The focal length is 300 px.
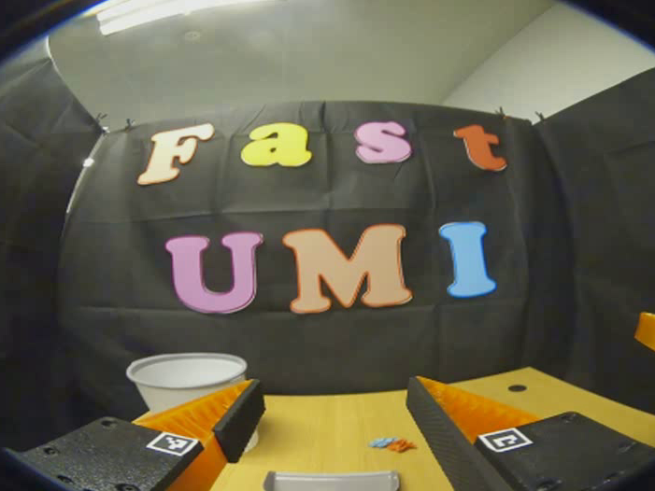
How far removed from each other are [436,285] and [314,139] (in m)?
0.56

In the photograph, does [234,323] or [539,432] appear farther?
[234,323]

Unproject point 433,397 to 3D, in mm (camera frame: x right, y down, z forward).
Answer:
(49, 79, 113)

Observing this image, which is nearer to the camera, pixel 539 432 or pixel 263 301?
pixel 539 432

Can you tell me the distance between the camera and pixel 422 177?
762mm

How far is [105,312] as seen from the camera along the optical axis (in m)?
0.67

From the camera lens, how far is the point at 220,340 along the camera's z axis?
684mm

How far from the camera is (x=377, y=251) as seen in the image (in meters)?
0.73

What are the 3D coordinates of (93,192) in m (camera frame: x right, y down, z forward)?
(-0.796, -0.221, 0.762)

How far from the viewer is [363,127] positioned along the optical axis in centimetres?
81.4

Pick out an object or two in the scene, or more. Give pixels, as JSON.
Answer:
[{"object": "trash", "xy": [391, 443]}, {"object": "counter", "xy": [316, 438]}]

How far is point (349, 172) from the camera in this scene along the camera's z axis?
0.78 meters

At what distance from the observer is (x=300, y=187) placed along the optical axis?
769 millimetres

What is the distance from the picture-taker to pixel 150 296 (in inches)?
27.31

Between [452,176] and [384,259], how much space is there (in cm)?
34.0

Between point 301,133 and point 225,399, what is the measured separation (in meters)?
0.84

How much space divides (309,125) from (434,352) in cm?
80.6
